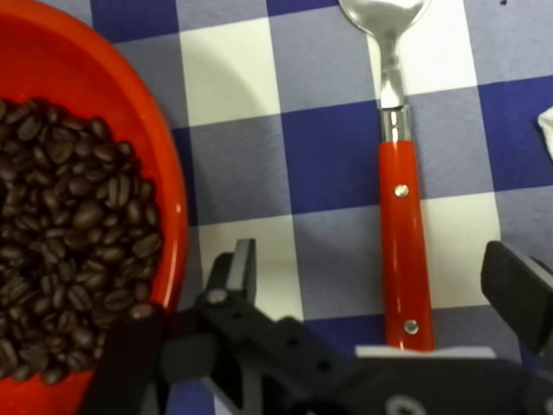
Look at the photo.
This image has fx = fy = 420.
Seen from the camera, the red handle located at (404, 231) lies at a depth of 16cm.
In this image, the depth of point (548, 91) is roughly 16cm.
Of point (120, 397) and point (312, 65), nearest the camera position is point (120, 397).
Point (26, 327) has a depth from the camera of 17cm.
